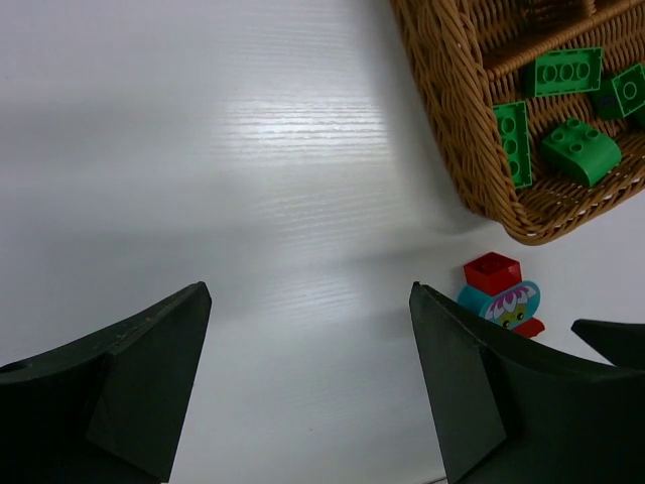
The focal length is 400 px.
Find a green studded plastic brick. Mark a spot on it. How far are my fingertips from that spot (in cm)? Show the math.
Where the fingertips would meet: at (308, 291), depth ≈ 14.9 cm
Green studded plastic brick: at (586, 153), depth ≈ 29.1 cm
Ahead = object depth - fingertip depth = 29.1 - 14.9 = 14.2 cm
Right of the fingertips ≈ 20.0 cm
Down from the fingertips ≈ -8.4 cm
Straight-line distance = √(ahead² + right² + down²) = √(14.2² + 20.0² + (-8.4)²) = 25.9 cm
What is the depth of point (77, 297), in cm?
24.6
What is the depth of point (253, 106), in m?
0.252
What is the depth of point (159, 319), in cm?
10.6
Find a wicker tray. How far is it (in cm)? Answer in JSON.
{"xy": [469, 47], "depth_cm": 22.2}
